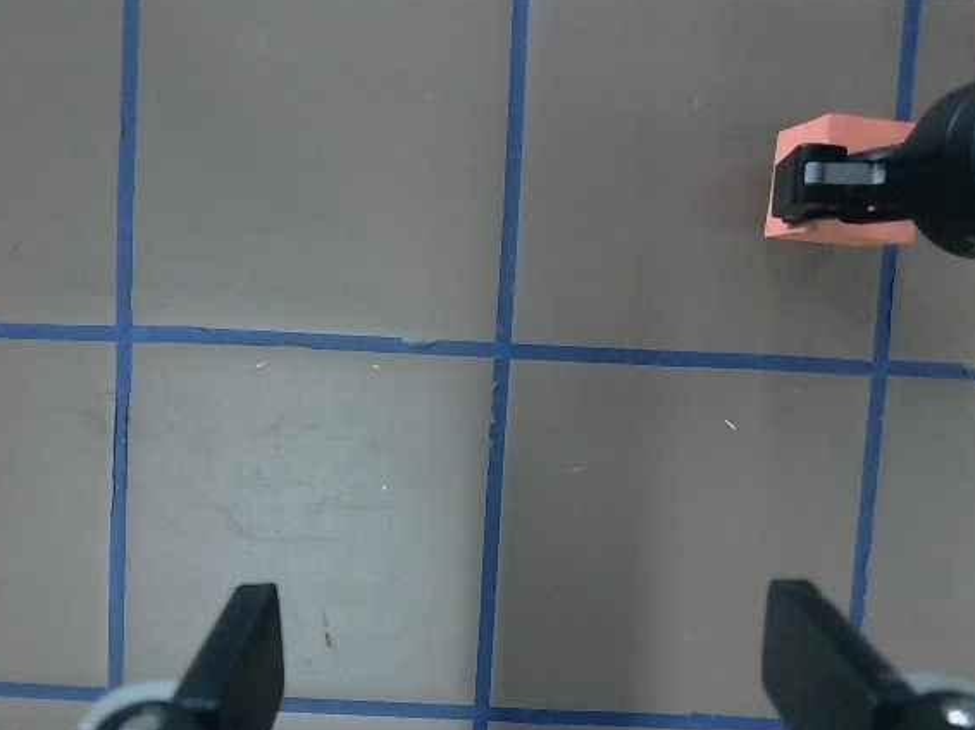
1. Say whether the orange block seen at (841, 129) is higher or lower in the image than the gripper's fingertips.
higher
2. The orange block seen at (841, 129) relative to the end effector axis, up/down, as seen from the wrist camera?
129 mm up
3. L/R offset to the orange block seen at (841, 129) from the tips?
193 mm to the right
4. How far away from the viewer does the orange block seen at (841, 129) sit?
450 mm
